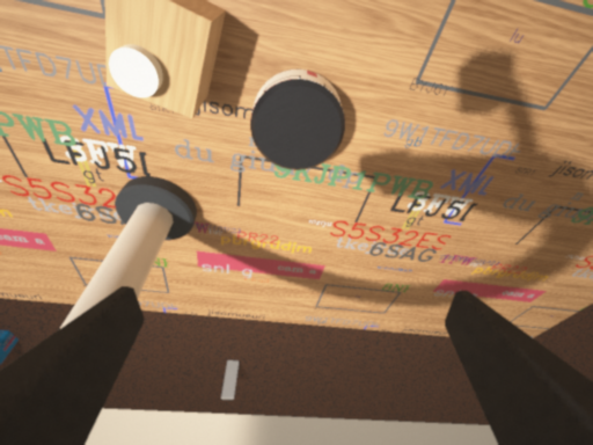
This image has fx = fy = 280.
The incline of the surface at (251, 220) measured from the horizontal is 0 deg.
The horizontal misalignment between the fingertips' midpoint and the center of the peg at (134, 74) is 11.2 cm.
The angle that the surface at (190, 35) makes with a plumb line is 90 deg.
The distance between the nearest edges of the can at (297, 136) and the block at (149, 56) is 4.2 cm.
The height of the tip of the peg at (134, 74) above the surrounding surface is 1.0 cm.
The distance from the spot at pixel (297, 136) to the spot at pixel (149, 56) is 12.3 cm.
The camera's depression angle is 47 deg.
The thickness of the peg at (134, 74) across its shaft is 3.1 cm.
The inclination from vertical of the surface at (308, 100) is 90 deg.
